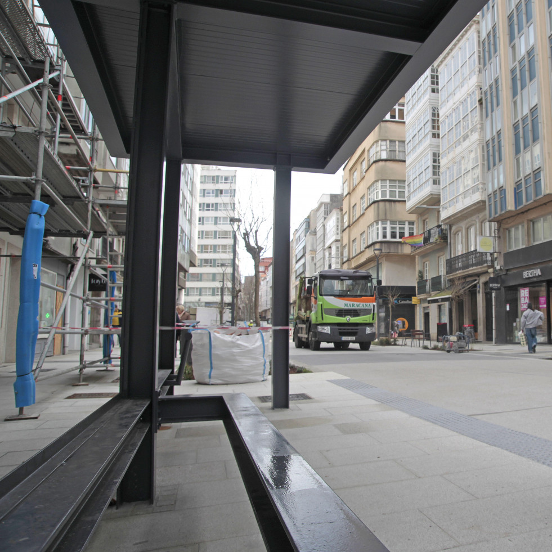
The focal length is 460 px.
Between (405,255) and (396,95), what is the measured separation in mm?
41146

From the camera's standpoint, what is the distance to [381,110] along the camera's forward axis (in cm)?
504

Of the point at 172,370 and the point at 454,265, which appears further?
the point at 454,265

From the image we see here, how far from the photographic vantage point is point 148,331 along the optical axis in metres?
2.77

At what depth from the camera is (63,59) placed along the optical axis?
9.16 meters

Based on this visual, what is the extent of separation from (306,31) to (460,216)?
31.7m

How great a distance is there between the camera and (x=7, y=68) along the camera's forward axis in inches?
296

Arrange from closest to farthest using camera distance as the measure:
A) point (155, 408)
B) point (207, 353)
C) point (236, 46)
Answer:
point (155, 408) < point (236, 46) < point (207, 353)

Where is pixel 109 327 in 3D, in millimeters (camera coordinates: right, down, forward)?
(-3490, 1073, 9562)

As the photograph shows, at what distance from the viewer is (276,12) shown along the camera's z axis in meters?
3.45

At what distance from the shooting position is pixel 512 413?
5684 millimetres

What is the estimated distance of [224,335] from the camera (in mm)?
8625

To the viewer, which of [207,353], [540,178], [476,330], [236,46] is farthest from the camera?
[476,330]

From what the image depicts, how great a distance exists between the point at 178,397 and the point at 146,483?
0.58 m

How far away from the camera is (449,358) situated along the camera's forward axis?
1478 centimetres

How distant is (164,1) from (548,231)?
82.6ft

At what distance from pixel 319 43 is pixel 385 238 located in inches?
1604

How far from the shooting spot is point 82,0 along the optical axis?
3158 mm

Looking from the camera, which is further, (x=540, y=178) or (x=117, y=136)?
(x=540, y=178)

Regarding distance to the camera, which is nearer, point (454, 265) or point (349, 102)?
point (349, 102)

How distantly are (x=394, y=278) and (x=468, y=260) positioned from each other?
1317 centimetres

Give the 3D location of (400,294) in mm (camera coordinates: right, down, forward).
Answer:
(12077, 1795, 44125)

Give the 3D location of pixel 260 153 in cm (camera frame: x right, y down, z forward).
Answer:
(-22, -173, 643)
